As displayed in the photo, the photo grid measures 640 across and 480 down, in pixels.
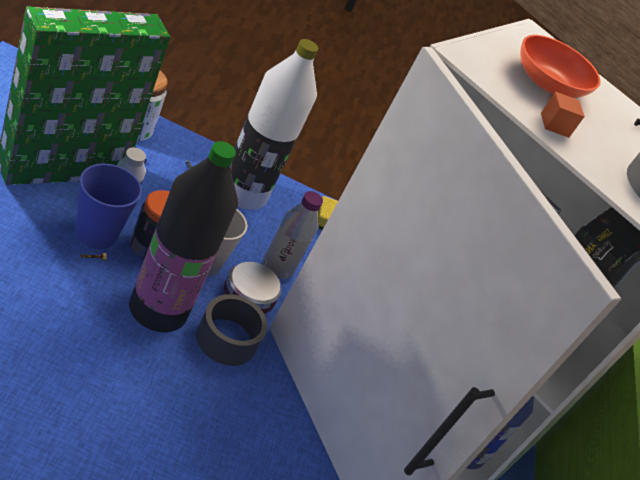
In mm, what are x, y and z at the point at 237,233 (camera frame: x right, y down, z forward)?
(-126, -10, 1372)

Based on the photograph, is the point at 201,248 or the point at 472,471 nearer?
the point at 201,248

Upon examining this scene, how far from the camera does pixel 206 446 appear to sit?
1.17m

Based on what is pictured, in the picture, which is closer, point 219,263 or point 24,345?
point 24,345

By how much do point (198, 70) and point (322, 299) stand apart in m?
2.02

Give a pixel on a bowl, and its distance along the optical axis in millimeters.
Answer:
[558, 66], 1105 millimeters

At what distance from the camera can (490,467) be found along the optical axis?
52.28 inches

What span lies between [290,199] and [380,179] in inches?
19.81

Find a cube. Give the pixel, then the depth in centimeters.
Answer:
[562,114], 98.3 centimeters

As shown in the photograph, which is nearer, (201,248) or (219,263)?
(201,248)

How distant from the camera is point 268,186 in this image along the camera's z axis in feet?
4.94

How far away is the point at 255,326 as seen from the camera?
1316 mm

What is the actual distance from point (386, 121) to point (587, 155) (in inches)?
9.44

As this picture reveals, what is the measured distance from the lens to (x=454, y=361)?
100.6 cm

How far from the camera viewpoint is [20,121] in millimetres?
1278

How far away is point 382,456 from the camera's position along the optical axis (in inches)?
44.47

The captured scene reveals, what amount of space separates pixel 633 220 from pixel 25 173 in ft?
2.89

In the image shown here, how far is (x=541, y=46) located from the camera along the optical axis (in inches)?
43.29

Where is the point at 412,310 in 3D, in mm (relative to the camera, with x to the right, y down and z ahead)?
(109, 83, 1064)
